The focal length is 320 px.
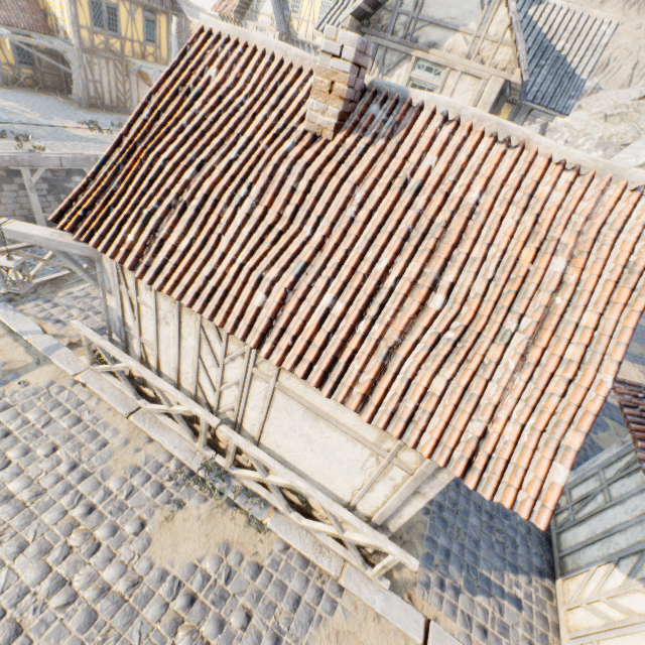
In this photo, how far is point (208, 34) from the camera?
217 inches

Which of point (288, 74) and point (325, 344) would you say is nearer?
point (325, 344)

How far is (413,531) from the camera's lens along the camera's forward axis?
19.4ft

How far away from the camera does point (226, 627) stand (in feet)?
14.0

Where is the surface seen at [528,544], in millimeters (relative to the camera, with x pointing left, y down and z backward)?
(-4042, 4358, -6324)

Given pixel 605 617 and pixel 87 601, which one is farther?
pixel 605 617

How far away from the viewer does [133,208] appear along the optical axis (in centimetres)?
488

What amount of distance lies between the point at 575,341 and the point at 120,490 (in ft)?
22.1

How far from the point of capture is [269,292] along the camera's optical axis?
4305mm

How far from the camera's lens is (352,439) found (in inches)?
169

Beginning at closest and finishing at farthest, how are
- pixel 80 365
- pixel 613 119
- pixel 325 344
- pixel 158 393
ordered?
pixel 325 344
pixel 158 393
pixel 80 365
pixel 613 119

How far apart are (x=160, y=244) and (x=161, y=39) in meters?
25.4

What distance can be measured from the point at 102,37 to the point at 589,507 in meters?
30.0

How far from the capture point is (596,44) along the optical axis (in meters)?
11.1

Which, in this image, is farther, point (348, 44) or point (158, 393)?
point (158, 393)

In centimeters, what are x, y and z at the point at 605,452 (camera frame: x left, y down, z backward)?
(-567, 260, -646)

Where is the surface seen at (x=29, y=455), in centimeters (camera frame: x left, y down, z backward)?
(467, 211, -514)

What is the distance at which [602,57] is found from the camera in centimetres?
6188

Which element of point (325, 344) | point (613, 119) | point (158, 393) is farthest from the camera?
point (613, 119)

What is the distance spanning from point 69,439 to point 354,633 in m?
5.41

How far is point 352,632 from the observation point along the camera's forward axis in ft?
15.0

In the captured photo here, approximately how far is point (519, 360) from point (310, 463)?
326 cm

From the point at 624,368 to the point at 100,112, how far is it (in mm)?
31224
